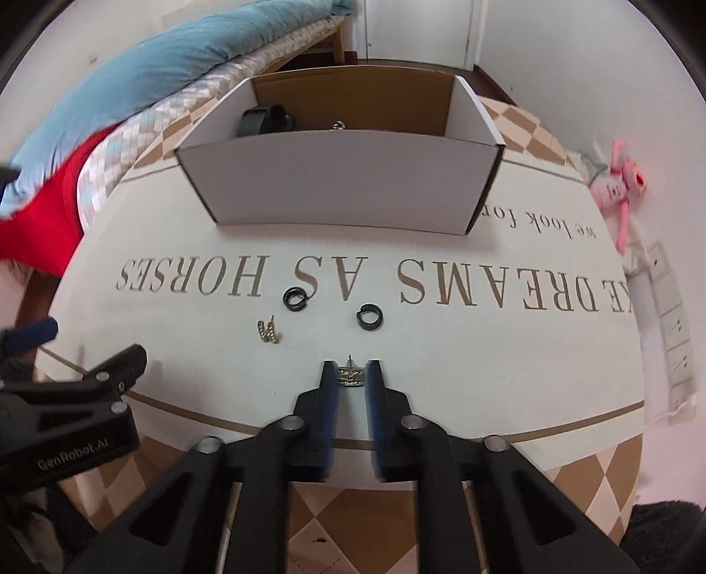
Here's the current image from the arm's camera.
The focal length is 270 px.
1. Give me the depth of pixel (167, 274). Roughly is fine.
Roughly 7 inches.
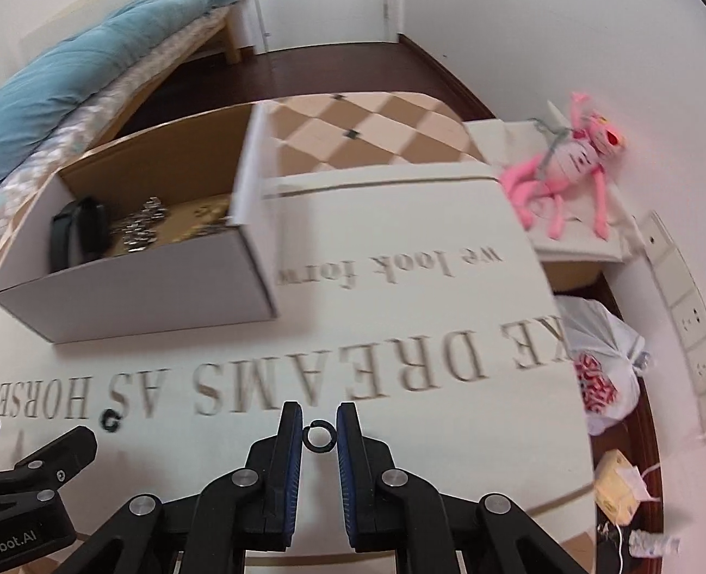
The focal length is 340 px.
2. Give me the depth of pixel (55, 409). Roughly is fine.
Roughly 6 inches.
